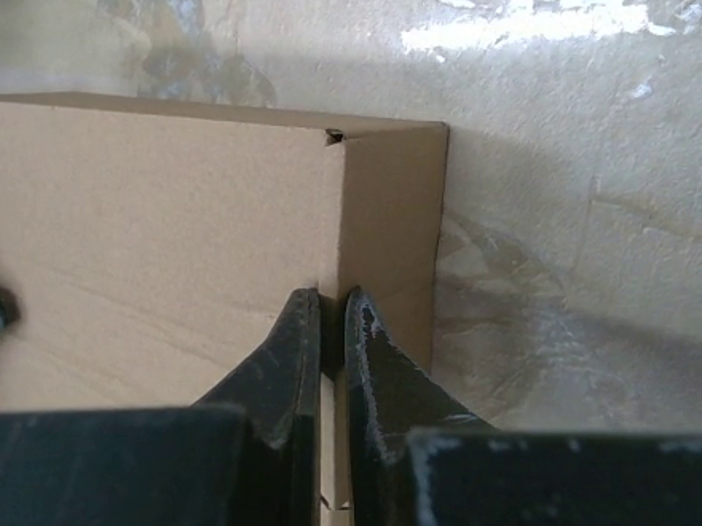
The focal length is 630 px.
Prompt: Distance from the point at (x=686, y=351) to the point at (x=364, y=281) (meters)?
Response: About 0.072 meters.

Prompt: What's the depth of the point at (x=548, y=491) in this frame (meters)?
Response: About 0.032 meters.

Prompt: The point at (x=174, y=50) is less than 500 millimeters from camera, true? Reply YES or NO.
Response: YES.

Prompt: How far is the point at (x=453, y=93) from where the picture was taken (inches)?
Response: About 6.6 inches.

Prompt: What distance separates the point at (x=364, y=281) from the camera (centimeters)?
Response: About 14.8 centimeters.

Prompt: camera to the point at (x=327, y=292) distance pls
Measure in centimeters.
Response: About 14.1 centimeters.

